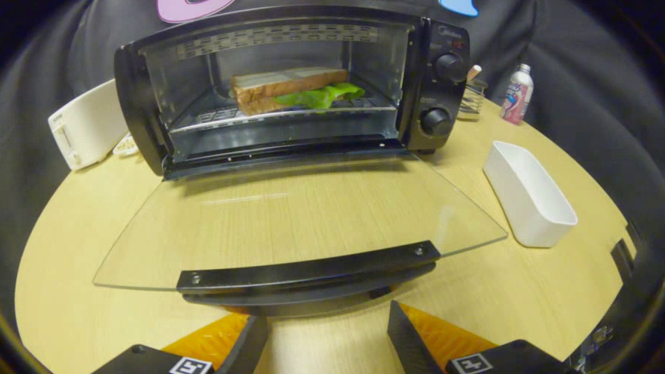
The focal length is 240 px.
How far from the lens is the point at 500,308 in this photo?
0.138 m

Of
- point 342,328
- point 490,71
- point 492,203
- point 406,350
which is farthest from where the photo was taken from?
point 490,71

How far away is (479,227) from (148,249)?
31.5 centimetres

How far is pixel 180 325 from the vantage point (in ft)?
0.394

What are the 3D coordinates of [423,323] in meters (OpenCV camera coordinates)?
(0.048, 0.081, 0.103)

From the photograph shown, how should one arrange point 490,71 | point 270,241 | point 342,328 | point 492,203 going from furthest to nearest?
1. point 490,71
2. point 492,203
3. point 270,241
4. point 342,328

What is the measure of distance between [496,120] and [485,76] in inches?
17.22

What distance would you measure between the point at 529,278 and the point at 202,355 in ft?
0.862

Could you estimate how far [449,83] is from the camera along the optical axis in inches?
8.41

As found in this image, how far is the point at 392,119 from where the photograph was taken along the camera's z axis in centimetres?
25.8

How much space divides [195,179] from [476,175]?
0.341 meters

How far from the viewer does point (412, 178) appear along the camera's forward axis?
25.9 centimetres

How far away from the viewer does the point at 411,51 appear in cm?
19.4

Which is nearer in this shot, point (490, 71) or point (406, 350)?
point (406, 350)

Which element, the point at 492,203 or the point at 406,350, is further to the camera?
the point at 492,203

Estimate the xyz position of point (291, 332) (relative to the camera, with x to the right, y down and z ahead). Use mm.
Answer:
(-26, 104, 126)

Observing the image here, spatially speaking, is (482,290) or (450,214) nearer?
(482,290)

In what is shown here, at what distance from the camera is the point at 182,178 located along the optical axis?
246mm

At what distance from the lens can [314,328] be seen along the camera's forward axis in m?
0.129

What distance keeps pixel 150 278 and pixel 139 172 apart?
0.674ft

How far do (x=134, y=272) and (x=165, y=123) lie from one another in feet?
0.581

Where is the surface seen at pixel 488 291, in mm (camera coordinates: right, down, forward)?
(129, 93, 152)

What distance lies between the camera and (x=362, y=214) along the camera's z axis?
212 mm
